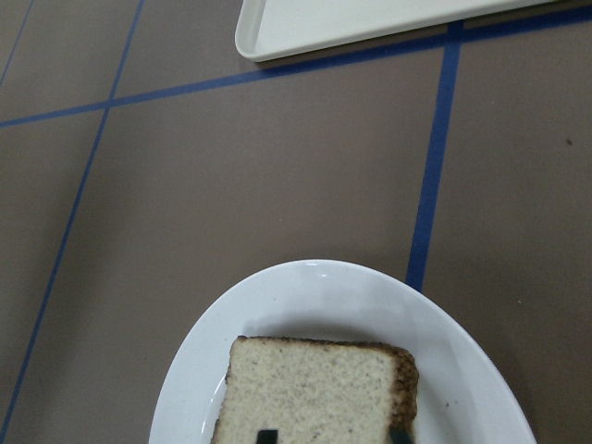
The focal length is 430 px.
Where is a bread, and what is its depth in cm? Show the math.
Pixel: (319, 392)
Opposite edges: (227, 390), (415, 390)
Span in the image = 415 - 227 = 188 px
Actual span ≈ 10.2 cm
Depth = focal length · actual span / span in the image = 430 · 10.2 / 188 = 23.3 cm
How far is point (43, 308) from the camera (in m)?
0.465
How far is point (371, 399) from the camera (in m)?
0.207
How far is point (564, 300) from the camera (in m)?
0.201
